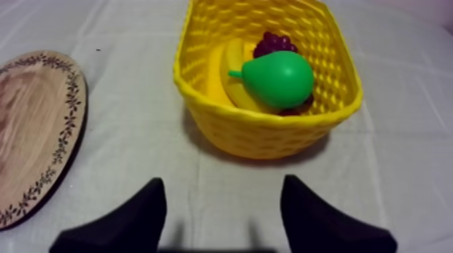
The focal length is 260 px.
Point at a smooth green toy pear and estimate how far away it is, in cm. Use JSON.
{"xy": [280, 77], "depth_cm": 26.5}
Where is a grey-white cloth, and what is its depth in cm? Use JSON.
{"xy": [404, 167], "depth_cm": 30.5}
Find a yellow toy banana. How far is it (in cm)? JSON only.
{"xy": [224, 70], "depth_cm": 33.5}
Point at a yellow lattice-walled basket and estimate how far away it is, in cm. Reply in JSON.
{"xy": [269, 138], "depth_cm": 23.0}
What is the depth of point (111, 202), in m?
0.250
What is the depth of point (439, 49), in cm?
48.6
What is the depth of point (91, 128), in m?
0.294
